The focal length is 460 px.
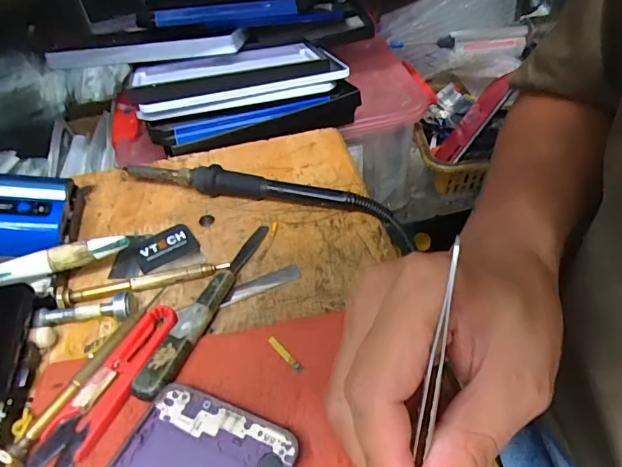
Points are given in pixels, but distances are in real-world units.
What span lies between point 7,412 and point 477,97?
59.2 centimetres

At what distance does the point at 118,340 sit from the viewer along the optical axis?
0.834ft

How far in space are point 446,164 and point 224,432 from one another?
16.13 inches

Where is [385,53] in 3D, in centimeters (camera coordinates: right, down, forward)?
(8.9, -21.4, 54.7)

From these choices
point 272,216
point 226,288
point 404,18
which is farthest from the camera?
point 404,18

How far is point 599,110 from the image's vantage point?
0.291 meters

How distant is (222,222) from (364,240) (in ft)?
0.331

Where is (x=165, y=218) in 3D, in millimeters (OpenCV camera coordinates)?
(-103, -11, 331)

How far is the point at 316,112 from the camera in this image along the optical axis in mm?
409

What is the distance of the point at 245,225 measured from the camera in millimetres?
323

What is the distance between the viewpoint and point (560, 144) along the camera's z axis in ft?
0.959

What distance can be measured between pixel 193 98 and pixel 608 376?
1.156 ft

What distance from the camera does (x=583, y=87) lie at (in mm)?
292

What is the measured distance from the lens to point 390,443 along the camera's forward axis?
0.150m

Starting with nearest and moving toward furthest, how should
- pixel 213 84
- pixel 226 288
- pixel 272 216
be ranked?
1. pixel 226 288
2. pixel 272 216
3. pixel 213 84

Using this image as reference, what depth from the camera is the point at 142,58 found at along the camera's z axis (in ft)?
1.377

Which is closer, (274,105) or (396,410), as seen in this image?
(396,410)

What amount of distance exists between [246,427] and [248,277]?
9.7 centimetres

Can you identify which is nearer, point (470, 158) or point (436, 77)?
point (470, 158)

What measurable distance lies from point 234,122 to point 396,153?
0.194m

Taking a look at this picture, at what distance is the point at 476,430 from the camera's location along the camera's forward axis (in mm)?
160

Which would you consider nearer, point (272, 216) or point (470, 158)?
point (272, 216)

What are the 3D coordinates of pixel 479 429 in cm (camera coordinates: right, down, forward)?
(5.8, 6.8, 16.0)
